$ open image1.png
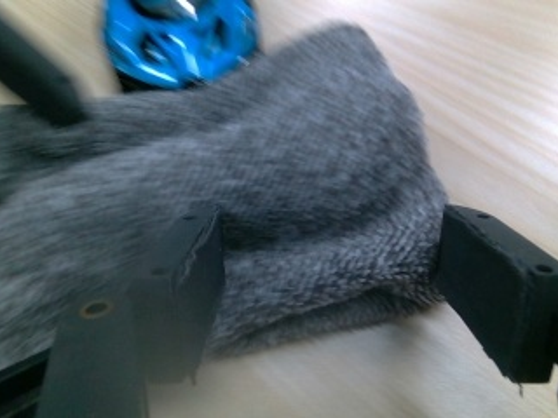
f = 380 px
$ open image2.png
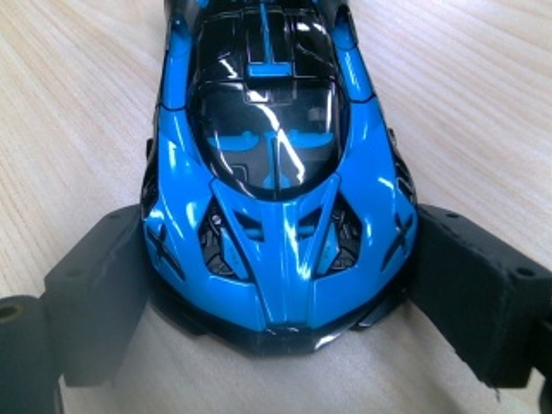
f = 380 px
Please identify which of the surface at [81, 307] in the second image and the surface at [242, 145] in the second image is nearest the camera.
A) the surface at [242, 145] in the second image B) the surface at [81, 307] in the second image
B
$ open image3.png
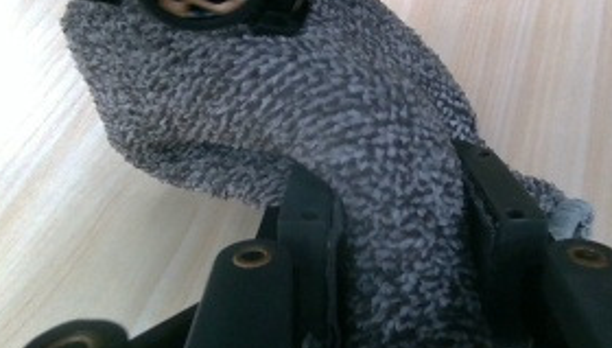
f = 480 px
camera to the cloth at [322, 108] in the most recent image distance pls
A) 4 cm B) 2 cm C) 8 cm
C
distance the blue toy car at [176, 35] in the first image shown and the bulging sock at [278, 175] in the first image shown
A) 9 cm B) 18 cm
A
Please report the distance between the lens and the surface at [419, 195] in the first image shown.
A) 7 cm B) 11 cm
B
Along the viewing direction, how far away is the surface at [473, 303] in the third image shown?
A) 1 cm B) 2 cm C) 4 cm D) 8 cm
D
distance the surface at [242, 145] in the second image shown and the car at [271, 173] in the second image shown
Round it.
1 cm
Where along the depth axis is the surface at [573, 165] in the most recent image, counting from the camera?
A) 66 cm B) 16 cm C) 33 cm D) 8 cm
B
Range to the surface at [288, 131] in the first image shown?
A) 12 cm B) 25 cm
A
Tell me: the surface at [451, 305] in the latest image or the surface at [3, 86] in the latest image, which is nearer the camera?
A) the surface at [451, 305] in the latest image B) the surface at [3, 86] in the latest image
A
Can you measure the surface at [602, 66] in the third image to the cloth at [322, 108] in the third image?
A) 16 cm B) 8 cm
A
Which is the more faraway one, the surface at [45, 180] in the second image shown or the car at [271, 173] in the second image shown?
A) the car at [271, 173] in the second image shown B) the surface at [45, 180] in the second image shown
B
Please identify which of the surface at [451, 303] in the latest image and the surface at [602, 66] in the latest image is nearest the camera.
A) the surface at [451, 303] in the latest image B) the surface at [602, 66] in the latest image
A
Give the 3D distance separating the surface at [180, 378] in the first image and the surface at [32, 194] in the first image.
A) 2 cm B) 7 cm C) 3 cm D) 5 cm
B
